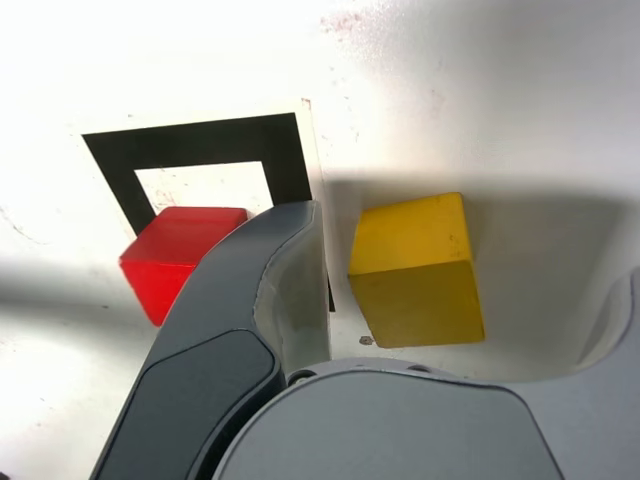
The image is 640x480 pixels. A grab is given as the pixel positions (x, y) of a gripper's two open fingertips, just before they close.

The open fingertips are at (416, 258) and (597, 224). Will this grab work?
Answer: No

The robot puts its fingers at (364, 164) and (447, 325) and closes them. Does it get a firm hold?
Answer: Yes

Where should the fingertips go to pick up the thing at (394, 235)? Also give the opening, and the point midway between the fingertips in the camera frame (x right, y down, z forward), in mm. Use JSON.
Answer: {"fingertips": [[343, 264], [503, 242]], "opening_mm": 64, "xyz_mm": [41, 6, 158]}

